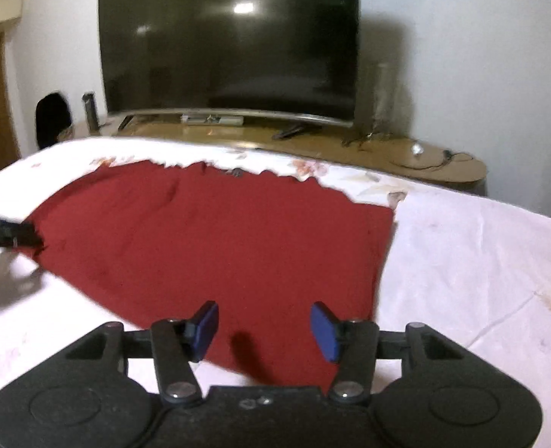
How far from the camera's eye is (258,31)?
771 mm

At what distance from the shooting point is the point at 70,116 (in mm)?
1672

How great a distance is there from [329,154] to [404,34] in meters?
0.606

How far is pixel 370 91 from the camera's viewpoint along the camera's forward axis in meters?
0.852

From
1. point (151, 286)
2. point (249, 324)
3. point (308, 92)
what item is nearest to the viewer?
point (249, 324)

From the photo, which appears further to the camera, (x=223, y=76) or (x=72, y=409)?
(x=223, y=76)

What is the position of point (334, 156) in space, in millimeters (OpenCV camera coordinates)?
(165, -191, 767)

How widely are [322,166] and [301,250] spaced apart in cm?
23.3

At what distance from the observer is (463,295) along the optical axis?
0.726 feet

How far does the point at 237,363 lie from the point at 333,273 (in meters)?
0.112

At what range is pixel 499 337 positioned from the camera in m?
0.176

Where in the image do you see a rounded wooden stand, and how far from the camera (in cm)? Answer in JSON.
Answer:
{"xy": [387, 150], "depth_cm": 82.7}

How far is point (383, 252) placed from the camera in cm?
26.4

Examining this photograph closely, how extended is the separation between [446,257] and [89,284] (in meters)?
0.365

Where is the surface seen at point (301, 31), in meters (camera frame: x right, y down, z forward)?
(0.084, -0.595, 0.729)

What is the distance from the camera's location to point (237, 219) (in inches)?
12.21

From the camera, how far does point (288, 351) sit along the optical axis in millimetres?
172

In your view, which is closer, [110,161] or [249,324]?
[249,324]
